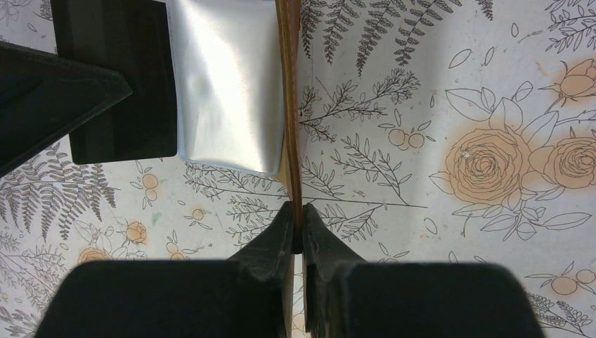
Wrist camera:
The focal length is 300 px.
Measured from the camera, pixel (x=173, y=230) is 22 cm away.
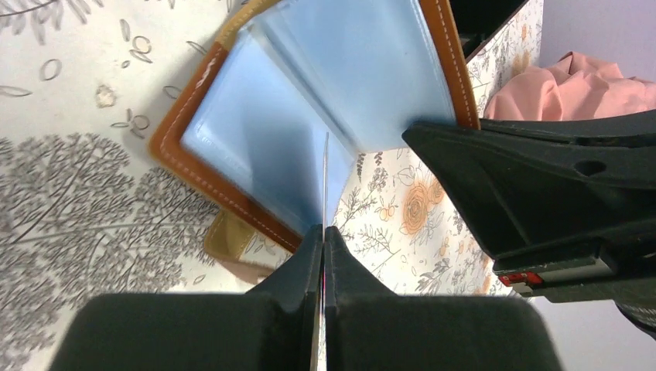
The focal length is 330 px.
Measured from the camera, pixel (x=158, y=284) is 14 cm away.
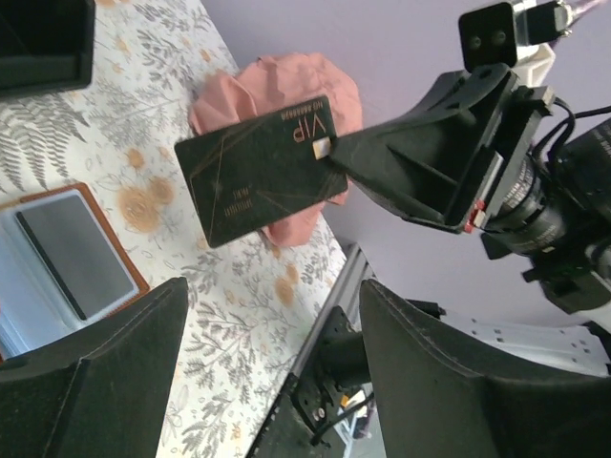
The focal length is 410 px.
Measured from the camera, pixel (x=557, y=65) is 61 cm away.
